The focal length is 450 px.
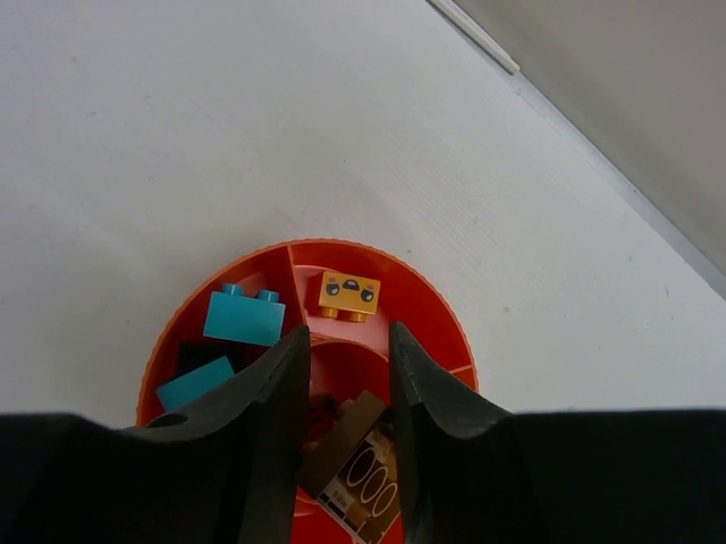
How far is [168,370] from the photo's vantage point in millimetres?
190

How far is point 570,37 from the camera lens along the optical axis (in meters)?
0.334

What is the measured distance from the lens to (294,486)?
0.104 metres

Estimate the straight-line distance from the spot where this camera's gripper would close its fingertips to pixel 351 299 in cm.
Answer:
9.0

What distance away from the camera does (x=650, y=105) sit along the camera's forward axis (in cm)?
33.3

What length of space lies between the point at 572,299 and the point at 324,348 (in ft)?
0.772

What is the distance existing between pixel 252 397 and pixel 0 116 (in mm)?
274

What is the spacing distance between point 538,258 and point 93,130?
0.313m

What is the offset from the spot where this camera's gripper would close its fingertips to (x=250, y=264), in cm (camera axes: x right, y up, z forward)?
(-4.5, 2.4, 4.6)

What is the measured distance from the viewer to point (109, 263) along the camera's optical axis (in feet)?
0.853

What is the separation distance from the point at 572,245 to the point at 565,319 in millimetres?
59

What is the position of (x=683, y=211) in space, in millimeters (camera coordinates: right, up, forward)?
(277, 56, 386)

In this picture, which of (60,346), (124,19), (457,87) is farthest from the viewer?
(457,87)

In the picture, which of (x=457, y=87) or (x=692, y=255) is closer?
(x=457, y=87)

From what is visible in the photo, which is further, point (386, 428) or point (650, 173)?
point (650, 173)

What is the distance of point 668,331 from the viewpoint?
14.55 inches

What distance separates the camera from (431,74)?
0.333 metres

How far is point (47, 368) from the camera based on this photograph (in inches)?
9.68

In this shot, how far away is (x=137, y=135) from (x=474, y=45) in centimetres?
25.8

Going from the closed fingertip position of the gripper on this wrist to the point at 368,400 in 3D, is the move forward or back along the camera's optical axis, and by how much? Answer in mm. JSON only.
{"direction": "back", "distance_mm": 25}

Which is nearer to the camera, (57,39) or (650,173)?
(57,39)

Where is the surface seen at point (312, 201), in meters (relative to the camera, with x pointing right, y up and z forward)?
(-0.035, 0.049, 0.297)

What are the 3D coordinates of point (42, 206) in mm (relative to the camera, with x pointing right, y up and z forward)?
(-185, 39, 253)

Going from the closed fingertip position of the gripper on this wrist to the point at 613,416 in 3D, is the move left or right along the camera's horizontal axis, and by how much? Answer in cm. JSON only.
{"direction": "right", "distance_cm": 2.4}

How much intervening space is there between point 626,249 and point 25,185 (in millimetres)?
425

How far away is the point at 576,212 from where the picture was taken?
1.168 ft

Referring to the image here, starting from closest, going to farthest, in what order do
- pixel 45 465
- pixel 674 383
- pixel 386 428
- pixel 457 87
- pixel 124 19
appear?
pixel 45 465, pixel 386 428, pixel 124 19, pixel 457 87, pixel 674 383
